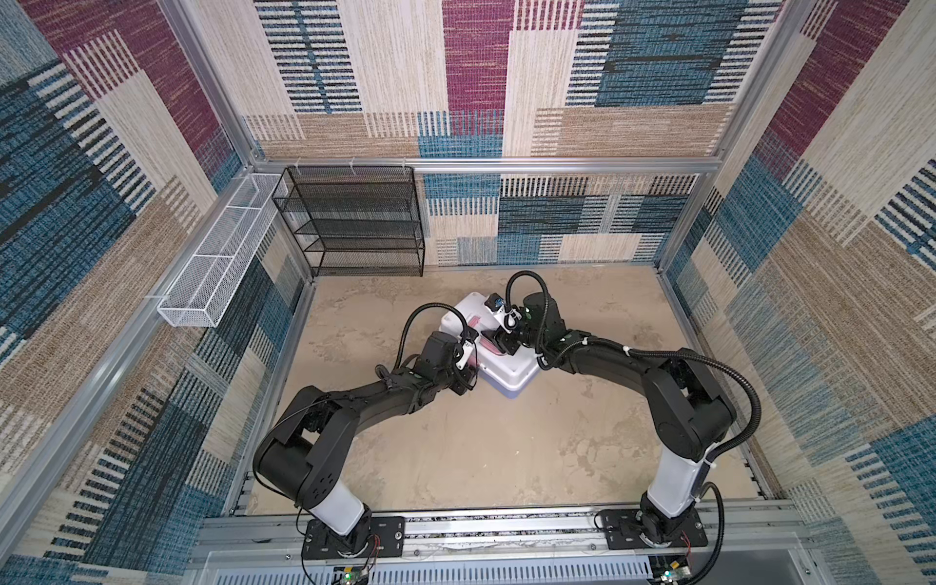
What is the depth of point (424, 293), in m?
1.181
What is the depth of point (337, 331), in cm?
108.6
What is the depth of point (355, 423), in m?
0.477
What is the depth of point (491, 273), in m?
1.227
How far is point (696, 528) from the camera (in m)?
0.750
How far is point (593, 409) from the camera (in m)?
0.929
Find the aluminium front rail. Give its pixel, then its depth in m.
(251, 539), 0.757 m
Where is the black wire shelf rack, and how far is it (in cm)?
(348, 221), 112.9 cm
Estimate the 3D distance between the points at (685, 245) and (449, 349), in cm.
86.1
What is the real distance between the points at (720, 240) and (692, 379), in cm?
63.1
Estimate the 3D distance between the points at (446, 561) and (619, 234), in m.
1.011
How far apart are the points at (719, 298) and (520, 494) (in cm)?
73.4
